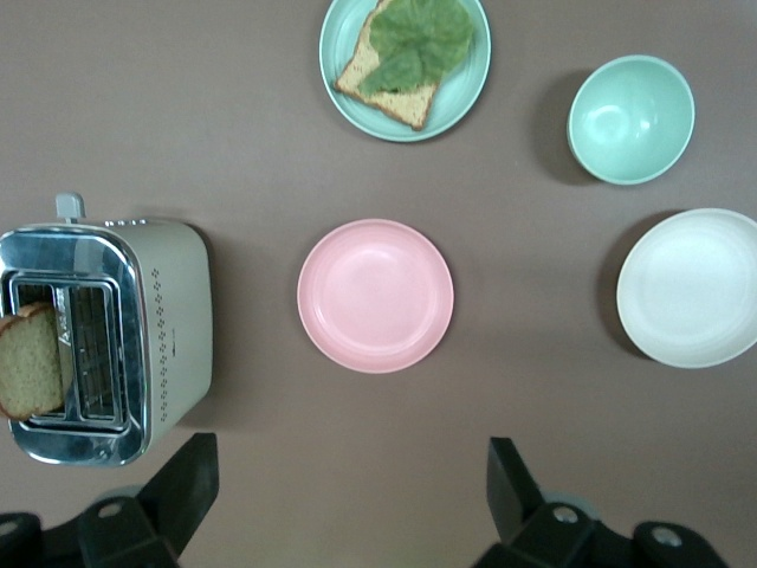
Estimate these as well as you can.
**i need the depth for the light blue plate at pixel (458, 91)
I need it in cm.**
It's roughly 54.5 cm from the lens.

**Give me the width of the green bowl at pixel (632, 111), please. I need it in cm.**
Best guess: 13.4 cm.

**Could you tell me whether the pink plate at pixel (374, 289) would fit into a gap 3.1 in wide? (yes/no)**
no

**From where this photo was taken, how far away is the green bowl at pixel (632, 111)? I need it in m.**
I'd estimate 0.536 m.

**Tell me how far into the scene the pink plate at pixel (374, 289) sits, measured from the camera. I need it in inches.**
23.7 in.

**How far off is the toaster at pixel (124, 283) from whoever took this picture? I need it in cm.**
Looks like 43.6 cm.

